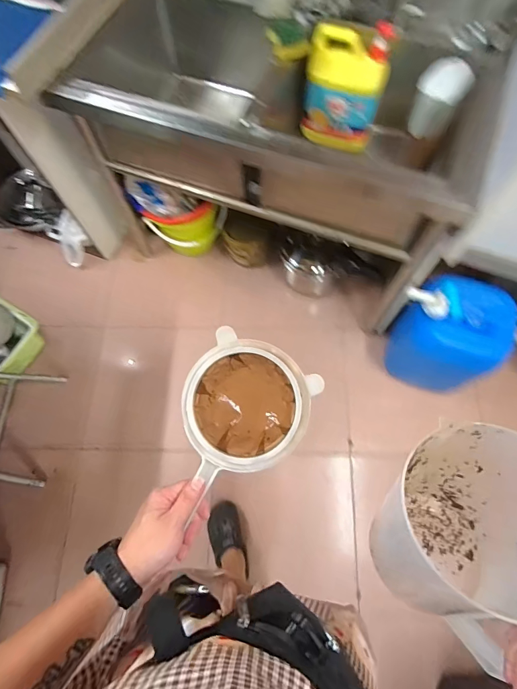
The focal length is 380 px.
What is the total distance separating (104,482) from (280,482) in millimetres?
631

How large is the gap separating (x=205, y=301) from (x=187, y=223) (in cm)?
35.8

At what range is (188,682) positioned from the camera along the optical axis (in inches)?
11.36

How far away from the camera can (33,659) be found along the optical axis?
33.5 centimetres

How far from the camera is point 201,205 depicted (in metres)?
1.43

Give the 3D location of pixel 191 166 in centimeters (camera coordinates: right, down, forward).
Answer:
(-20.0, -52.6, 112.4)

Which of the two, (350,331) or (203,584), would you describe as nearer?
(203,584)

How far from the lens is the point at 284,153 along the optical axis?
3.260 ft

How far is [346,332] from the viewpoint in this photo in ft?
5.12

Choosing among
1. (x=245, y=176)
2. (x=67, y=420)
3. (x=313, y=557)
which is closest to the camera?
(x=245, y=176)

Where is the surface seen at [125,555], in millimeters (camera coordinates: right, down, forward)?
(-142, 224, 403)

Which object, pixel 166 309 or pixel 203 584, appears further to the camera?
pixel 166 309

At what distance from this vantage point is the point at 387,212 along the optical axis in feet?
3.35

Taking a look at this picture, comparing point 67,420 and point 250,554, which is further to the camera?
point 67,420

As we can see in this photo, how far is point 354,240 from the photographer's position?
114.3 cm

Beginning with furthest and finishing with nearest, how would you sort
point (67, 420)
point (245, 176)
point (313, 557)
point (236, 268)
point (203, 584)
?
point (236, 268)
point (67, 420)
point (313, 557)
point (245, 176)
point (203, 584)

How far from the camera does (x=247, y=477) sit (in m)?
1.35

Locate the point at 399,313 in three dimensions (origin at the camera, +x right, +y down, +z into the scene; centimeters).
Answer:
(48.9, -10.9, 131.9)

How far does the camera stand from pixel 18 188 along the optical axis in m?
1.67

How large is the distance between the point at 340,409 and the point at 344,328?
354mm

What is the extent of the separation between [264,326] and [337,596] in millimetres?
1028

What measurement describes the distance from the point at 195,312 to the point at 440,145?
110.9cm

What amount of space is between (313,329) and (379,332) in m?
0.27
